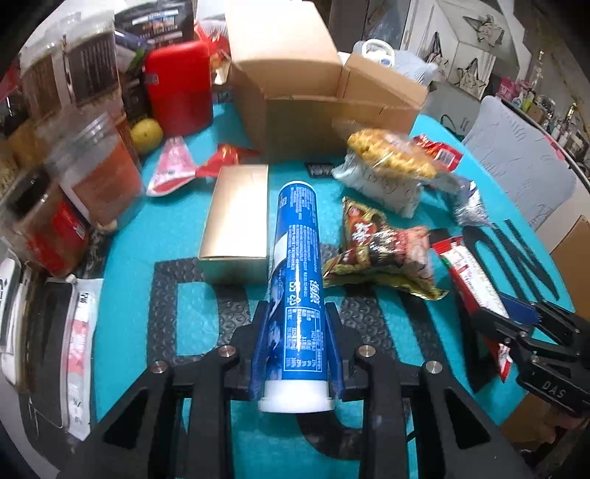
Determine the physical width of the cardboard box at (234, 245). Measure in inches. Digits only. 1.7
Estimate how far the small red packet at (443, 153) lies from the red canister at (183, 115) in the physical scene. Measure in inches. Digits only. 15.6
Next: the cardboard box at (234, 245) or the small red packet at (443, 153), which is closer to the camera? cardboard box
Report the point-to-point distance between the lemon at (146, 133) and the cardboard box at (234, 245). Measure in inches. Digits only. 10.2
